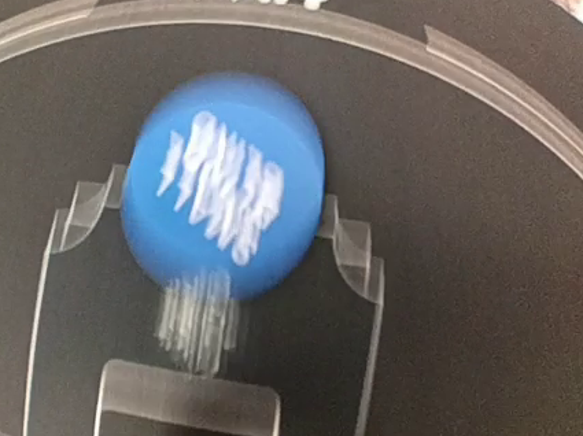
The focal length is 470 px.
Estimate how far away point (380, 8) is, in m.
0.124
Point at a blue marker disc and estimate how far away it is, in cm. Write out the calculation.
Position in the image: (224, 180)
Edge pixels: (129, 166), (322, 201)
Size in pixels = √((322 - 129)² + (201 - 166)²) = 196 px
Actual size ≈ 5.0 cm
Distance from the camera = focal length · actual size / size in pixels = 470 · 5.0 / 196 = 12.0 cm
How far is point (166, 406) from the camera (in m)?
0.111
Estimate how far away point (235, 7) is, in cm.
12.4
